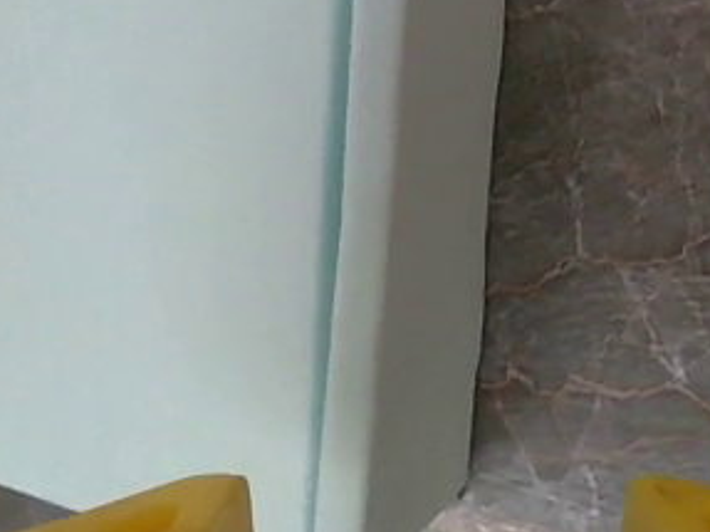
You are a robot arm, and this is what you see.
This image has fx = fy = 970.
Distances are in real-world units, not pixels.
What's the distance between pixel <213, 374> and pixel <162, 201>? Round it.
1 in.
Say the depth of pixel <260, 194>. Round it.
5 in.
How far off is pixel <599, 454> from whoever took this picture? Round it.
6 in.
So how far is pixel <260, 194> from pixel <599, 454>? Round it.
3 in.
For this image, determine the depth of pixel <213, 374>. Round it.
5 in.
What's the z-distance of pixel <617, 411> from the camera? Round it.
6 in.
